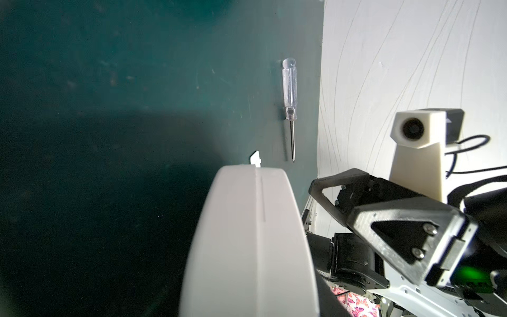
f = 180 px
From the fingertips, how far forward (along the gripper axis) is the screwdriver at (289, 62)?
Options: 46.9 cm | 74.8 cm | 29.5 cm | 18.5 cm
18.5 cm
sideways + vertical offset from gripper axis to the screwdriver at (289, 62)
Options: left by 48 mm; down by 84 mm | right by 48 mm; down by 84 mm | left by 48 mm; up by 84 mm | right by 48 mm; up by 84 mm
right by 48 mm; up by 84 mm
